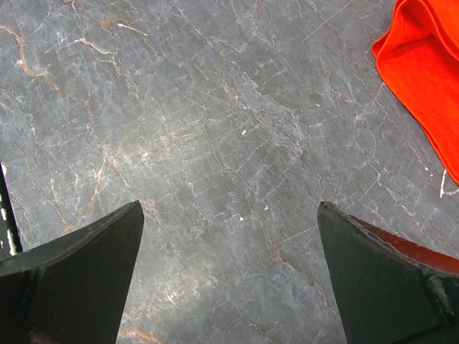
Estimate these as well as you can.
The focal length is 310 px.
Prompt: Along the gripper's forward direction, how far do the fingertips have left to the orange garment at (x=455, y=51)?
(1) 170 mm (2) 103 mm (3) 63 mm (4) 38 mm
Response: 1

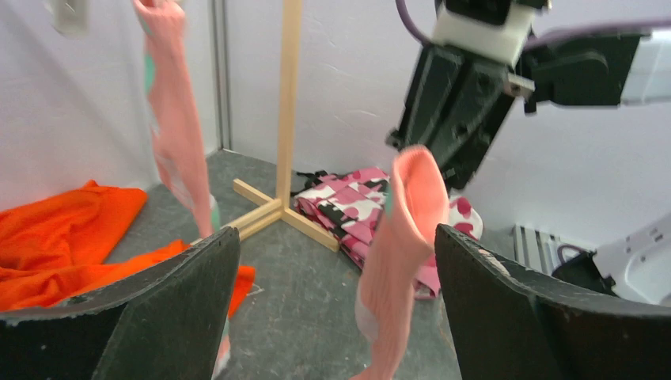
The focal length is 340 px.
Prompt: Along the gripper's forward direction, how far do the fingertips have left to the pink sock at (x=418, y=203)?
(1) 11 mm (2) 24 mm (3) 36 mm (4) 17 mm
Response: 3

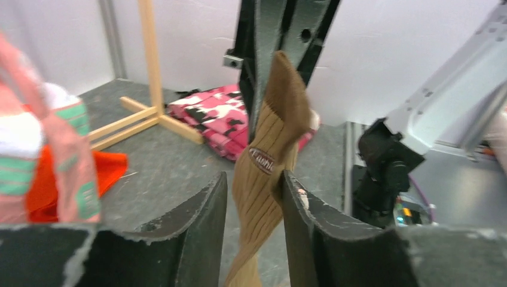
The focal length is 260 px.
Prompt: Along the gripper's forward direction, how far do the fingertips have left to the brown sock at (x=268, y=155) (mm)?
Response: 17 mm.

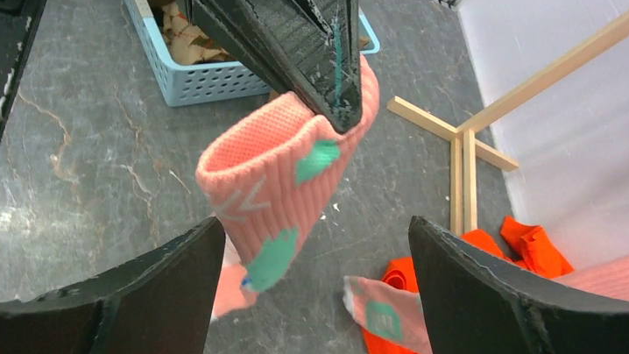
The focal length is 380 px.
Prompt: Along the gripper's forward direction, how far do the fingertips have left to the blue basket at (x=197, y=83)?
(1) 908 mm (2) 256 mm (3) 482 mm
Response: 2

